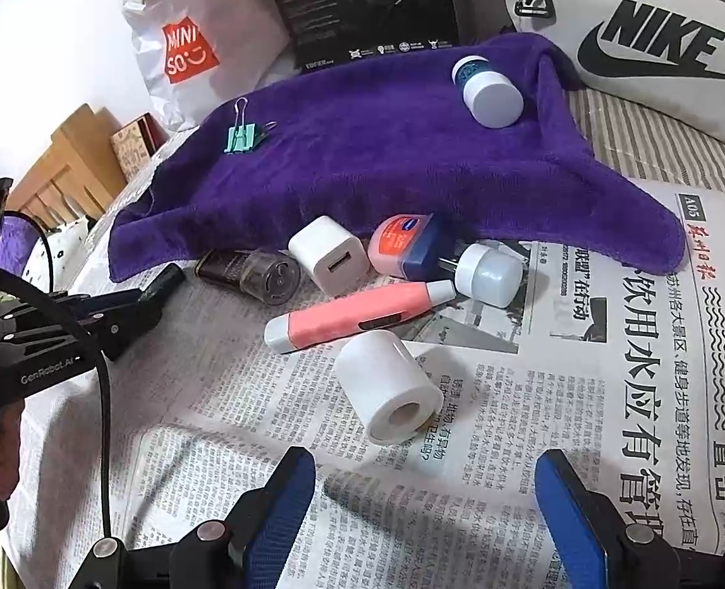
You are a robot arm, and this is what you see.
* **measured depth of point (468, 77):** 24.0 cm
* **distance between point (468, 77) and point (421, 121):** 5.0 cm
* **which nearer point (503, 143) vs point (481, 259):** Point (481, 259)
* **point (579, 139) range from camera:** 16.0 cm
* **camera range to point (421, 121):** 27.2 cm
* **greater camera distance (point (569, 162), point (483, 452)):** Point (569, 162)
